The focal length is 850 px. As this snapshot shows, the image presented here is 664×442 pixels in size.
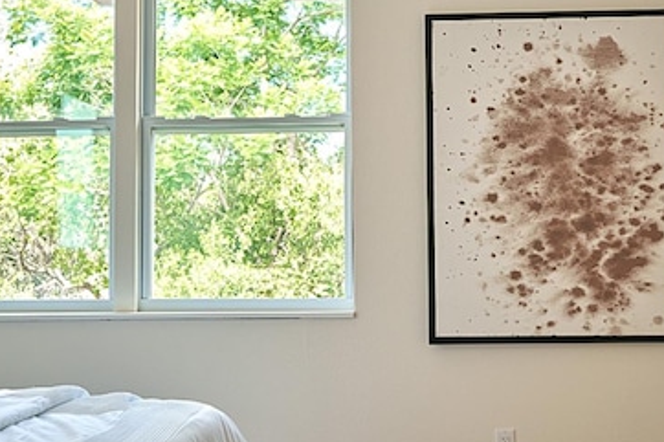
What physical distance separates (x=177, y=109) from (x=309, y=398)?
1266mm

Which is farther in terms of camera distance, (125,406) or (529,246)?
(529,246)

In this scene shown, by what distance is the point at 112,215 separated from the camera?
348cm

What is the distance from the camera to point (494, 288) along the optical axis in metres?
3.18

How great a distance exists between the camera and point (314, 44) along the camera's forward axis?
3.44 m

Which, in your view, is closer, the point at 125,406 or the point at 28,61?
the point at 125,406

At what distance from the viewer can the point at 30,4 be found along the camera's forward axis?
365 cm

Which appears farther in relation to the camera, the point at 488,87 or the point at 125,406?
the point at 488,87

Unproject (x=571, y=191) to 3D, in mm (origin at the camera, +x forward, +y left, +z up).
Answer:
(3142, -900, 110)

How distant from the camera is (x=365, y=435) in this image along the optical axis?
3.24 metres

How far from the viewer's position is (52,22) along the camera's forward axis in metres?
3.62

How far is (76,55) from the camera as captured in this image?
359 centimetres

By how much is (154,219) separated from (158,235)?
7 cm

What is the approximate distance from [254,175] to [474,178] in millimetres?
881

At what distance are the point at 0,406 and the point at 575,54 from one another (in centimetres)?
228

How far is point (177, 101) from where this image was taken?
3508mm

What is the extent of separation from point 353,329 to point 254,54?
1.17 metres

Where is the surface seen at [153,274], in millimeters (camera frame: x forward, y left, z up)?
(3498, 707, -212)

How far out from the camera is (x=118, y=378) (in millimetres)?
3406

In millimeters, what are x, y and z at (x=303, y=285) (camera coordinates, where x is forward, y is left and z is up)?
(3403, 109, -253)

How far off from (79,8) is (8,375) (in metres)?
1.49
